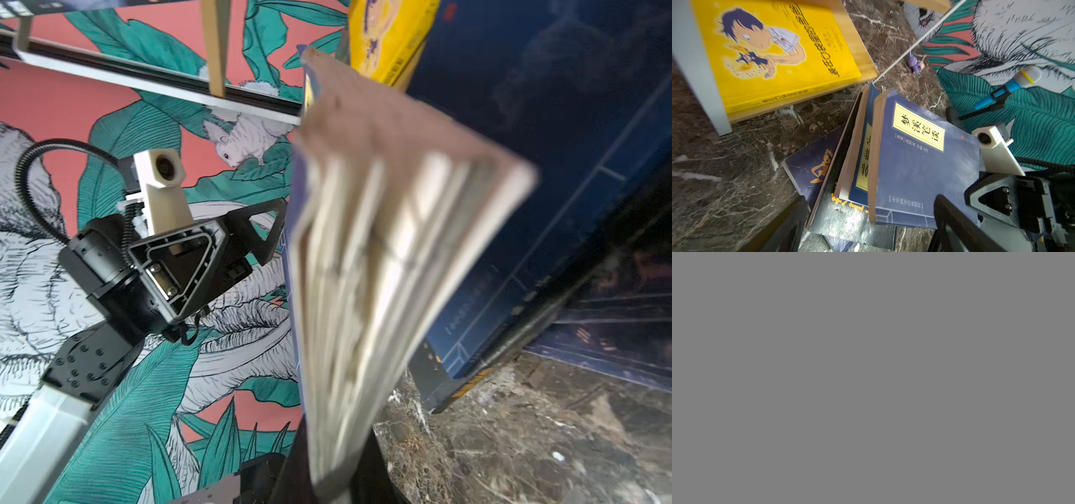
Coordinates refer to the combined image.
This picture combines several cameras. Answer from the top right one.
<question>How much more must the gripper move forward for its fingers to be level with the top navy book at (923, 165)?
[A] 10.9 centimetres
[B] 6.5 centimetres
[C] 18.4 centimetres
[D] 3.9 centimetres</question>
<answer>B</answer>
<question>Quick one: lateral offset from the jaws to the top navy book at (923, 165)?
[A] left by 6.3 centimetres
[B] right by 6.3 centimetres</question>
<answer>B</answer>
